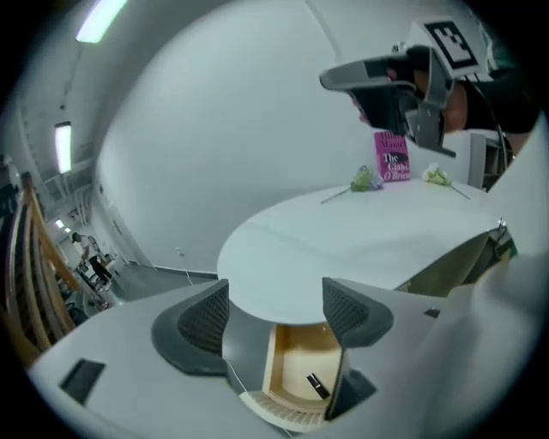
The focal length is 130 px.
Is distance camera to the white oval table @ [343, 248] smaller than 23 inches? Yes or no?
Yes.
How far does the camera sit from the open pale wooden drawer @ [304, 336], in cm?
Seen from the camera, the open pale wooden drawer @ [304, 336] lies at a depth of 28.8 centimetres.
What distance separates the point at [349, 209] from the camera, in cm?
From where the picture was taken, the point at [349, 209] is about 40.5 centimetres away.
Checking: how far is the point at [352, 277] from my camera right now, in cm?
The distance from the camera to the point at [352, 277] is 19.8 centimetres.
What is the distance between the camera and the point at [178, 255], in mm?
The camera sees the point at [178, 255] at a depth of 1255 millimetres.
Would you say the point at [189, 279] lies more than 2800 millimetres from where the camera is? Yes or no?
No.
